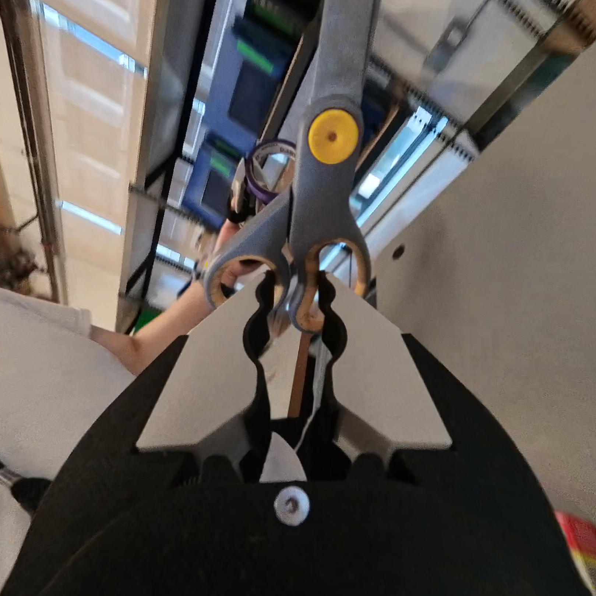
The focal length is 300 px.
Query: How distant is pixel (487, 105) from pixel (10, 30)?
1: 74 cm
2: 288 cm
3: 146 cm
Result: 2
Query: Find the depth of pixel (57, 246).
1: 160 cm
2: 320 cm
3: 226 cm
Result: 2
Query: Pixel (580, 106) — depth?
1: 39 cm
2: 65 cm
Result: 1
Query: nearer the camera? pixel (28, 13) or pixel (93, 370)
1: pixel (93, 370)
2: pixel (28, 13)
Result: 1
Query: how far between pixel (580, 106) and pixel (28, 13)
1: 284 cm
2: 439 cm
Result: 1
